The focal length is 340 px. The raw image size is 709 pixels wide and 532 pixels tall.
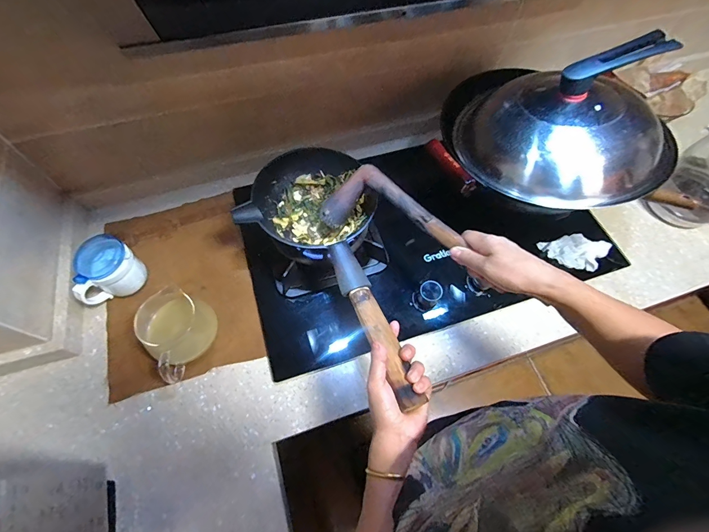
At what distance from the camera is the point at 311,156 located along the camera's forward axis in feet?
2.194

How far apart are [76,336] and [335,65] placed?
721mm

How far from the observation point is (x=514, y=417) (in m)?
0.333

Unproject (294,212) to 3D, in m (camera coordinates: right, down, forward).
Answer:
(-0.115, -0.102, 0.660)

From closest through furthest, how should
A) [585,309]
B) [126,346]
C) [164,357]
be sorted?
[585,309], [164,357], [126,346]

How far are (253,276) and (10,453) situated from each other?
468mm

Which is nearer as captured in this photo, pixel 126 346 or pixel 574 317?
pixel 574 317

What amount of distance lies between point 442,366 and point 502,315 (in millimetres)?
161

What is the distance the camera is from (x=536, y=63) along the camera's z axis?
0.848 m

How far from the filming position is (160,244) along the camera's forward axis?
730mm

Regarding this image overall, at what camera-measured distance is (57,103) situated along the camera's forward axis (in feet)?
1.957

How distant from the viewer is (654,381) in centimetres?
34.8

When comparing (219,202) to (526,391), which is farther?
(526,391)

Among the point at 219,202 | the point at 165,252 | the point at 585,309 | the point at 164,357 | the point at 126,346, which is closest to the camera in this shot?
the point at 585,309

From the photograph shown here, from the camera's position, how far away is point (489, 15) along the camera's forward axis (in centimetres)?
71.1

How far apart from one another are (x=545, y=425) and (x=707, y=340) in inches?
7.10

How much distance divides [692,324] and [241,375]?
6.166 feet

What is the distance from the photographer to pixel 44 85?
0.569 metres

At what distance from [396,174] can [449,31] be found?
0.319m

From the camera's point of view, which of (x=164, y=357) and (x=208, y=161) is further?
(x=208, y=161)

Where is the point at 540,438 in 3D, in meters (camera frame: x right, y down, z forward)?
(0.158, 0.147, 0.292)

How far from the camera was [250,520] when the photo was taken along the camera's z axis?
1.694 ft

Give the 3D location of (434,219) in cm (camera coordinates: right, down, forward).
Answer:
(11.3, -6.6, 48.4)
